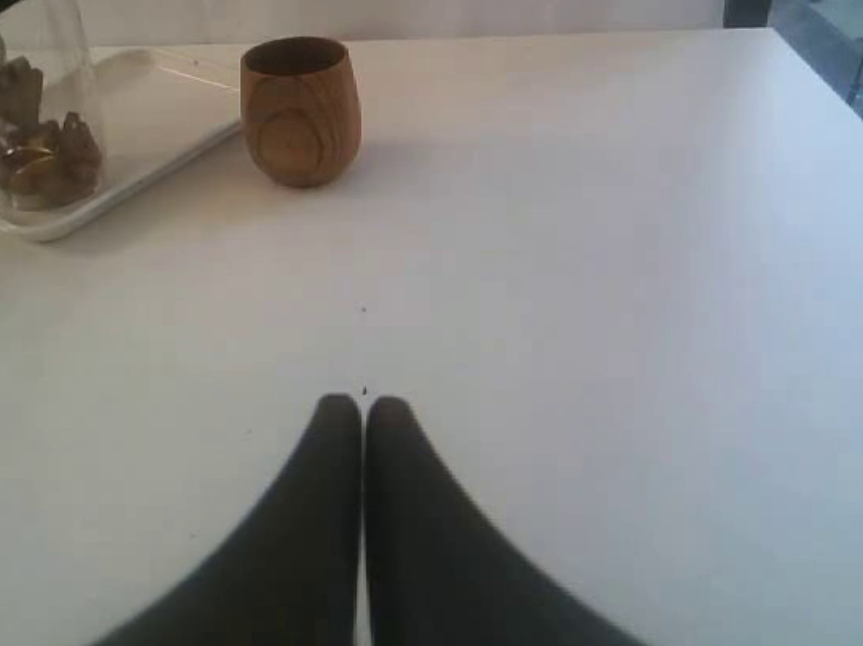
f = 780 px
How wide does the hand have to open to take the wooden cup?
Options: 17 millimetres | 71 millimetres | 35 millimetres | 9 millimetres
71 millimetres
